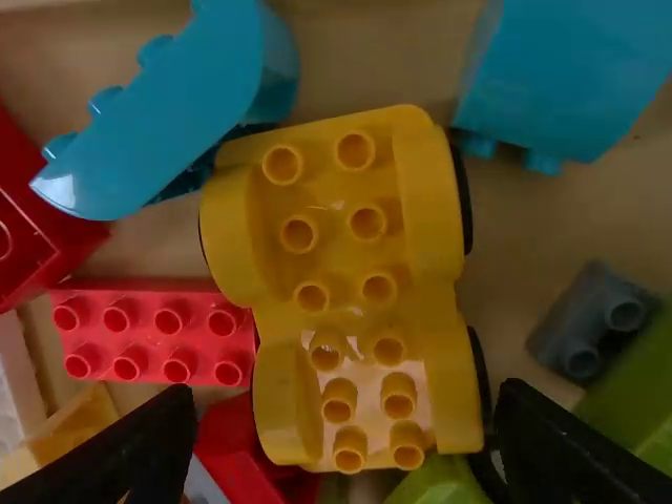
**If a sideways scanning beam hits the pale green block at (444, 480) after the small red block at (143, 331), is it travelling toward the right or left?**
right

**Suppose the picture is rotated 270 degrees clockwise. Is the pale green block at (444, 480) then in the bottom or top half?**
top

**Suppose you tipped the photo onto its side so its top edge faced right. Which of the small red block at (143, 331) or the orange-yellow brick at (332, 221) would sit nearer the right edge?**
the orange-yellow brick

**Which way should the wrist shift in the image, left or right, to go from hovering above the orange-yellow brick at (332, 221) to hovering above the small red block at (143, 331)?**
left

